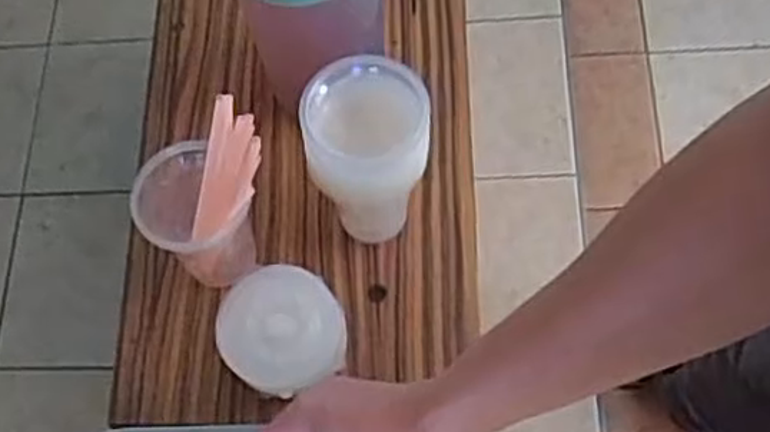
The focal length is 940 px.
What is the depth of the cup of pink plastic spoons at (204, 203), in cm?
71.1
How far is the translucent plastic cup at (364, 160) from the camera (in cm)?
70.9
